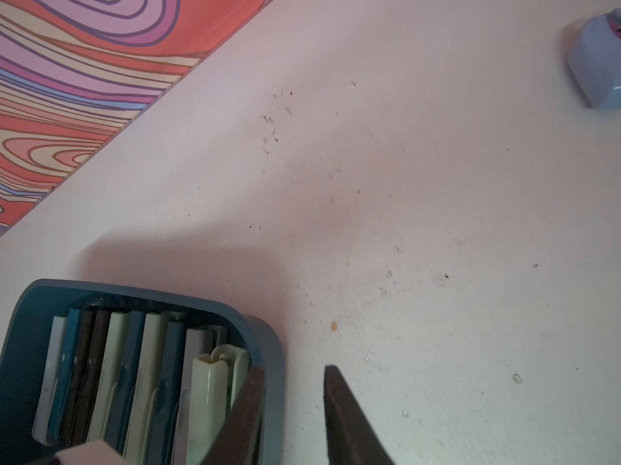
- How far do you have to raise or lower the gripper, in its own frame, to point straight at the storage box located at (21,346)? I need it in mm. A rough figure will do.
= down: 172
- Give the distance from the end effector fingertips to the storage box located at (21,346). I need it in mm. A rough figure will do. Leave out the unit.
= 411
